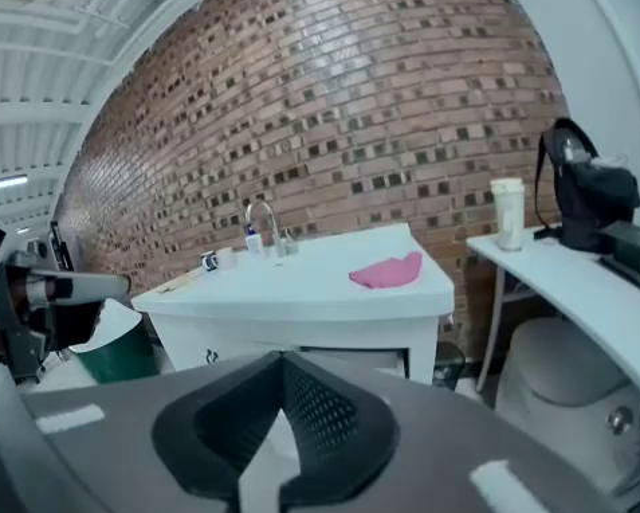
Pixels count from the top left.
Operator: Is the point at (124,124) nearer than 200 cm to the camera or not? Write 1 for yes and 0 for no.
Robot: 1
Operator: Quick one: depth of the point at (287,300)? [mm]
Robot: Maybe 394 mm.
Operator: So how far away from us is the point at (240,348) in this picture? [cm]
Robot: Looks like 52.4 cm.
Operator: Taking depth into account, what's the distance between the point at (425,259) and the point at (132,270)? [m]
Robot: About 2.095 m apart.
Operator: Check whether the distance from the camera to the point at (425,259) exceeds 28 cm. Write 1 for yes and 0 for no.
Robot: 1
